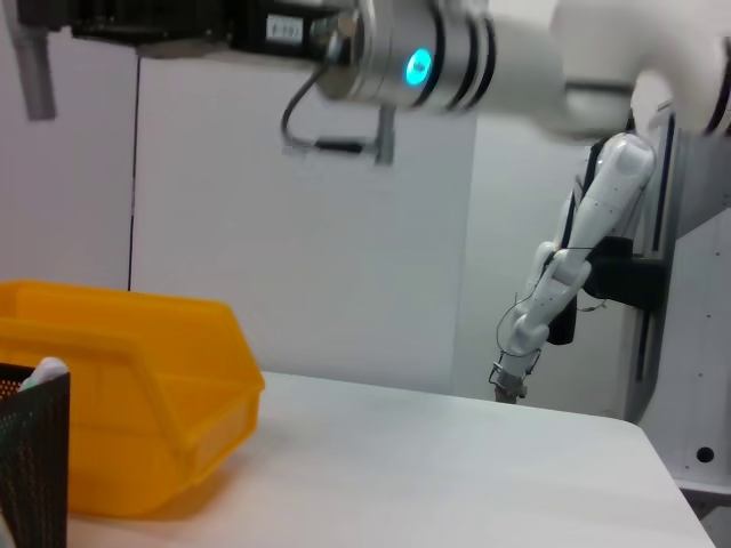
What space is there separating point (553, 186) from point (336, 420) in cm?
198.0

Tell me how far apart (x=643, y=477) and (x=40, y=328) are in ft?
1.55

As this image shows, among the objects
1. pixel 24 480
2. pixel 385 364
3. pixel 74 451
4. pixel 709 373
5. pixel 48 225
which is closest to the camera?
pixel 24 480

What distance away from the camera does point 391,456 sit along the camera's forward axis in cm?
58.1

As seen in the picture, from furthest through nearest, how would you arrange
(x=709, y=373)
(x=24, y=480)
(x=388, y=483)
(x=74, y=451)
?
1. (x=709, y=373)
2. (x=388, y=483)
3. (x=74, y=451)
4. (x=24, y=480)

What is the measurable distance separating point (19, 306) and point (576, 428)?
1.703 feet

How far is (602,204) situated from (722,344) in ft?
1.72

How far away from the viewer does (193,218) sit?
842 millimetres

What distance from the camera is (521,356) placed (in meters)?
1.99

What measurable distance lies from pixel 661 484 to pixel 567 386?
199.4 cm

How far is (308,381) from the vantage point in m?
0.79

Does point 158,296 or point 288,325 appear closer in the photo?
point 158,296

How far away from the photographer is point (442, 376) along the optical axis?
2.661ft

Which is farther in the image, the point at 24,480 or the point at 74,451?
the point at 74,451

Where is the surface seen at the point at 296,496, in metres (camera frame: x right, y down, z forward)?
(-0.043, 0.154, 0.492)

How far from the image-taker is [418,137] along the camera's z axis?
0.78 metres

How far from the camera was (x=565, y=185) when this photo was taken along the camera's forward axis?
2.44 metres

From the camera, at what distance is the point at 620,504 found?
523 mm

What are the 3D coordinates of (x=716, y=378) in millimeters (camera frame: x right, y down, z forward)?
(979, 277, 1920)

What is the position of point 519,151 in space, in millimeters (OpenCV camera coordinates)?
(568, -446, 2464)

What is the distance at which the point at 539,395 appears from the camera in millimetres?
2512

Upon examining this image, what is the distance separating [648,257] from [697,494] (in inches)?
26.28

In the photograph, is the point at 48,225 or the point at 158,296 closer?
the point at 158,296
